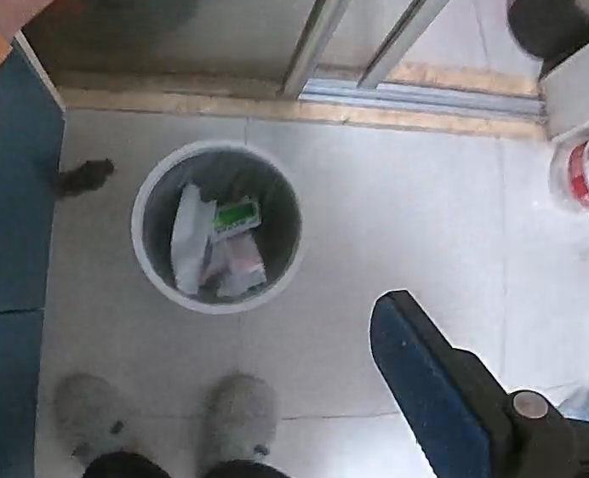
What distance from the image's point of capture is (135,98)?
38.78 inches

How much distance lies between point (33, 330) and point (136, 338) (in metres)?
0.22

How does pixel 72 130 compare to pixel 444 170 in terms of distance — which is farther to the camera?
pixel 444 170

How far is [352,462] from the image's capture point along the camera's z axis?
1009 mm

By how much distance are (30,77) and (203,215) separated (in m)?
0.36

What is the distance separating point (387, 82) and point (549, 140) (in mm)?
471

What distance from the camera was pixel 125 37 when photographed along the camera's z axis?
82.0 cm

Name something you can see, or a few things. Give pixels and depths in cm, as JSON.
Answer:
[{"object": "white round trash bin", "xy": [144, 250], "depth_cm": 71.8}, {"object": "green-labelled packet", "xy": [237, 216], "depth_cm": 84.0}]

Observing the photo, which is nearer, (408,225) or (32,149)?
(32,149)

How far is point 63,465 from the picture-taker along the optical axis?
87.7 centimetres

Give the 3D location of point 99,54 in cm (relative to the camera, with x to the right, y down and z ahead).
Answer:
(-36.5, -34.7, 88.3)

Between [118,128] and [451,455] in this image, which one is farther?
[118,128]

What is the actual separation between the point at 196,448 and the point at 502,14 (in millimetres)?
1255

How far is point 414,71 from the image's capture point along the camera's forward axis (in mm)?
1129

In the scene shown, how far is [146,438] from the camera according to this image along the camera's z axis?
92.3 cm

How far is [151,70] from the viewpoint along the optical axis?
96.9cm

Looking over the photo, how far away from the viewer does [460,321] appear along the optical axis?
108.9cm

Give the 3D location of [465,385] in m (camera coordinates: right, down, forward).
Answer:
(0.032, 0.028, 0.090)
